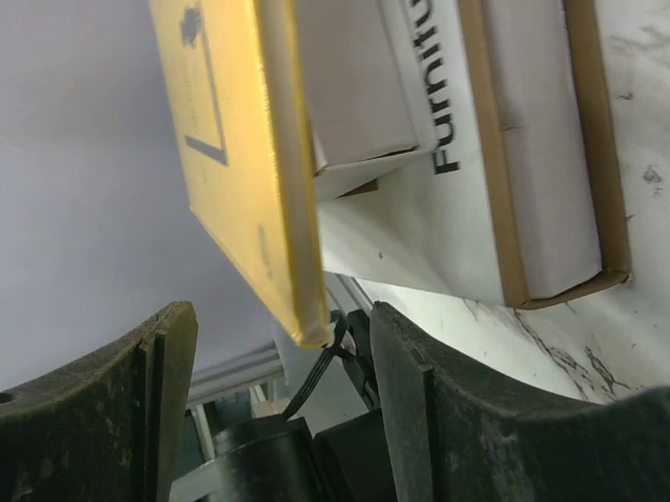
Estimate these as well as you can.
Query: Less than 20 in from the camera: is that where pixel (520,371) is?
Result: yes
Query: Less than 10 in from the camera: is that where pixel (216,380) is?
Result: no
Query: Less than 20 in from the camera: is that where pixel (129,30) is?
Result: yes
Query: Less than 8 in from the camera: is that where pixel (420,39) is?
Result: yes
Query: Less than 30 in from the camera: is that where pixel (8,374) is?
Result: yes
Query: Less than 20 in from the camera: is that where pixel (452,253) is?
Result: yes
